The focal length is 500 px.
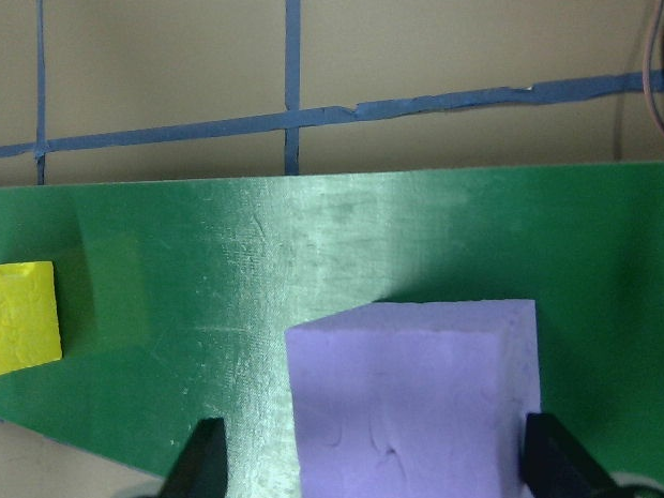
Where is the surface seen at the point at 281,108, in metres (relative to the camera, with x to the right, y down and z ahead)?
(-0.029, -0.081, 0.287)

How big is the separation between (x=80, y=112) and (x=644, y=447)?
39.4 cm

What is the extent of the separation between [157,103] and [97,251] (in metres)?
0.12

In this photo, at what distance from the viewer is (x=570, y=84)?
21.6cm

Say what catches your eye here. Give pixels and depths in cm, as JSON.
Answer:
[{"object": "green belt", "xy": [312, 238], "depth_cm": 20.1}]

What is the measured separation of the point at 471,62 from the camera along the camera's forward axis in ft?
0.77

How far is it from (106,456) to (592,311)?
0.25 meters

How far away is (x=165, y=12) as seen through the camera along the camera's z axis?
327 mm

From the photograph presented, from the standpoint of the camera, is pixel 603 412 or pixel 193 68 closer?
pixel 603 412

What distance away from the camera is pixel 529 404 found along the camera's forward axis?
15.0 centimetres

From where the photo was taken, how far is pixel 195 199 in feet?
0.75

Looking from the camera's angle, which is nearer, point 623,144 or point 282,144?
point 623,144

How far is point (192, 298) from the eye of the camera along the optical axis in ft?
0.77

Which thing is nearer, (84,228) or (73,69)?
(84,228)

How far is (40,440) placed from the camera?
422 millimetres

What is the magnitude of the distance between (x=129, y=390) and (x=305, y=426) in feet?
0.48

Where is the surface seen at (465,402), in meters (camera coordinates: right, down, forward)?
(0.034, 0.039, 0.126)

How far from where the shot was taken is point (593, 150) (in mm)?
213
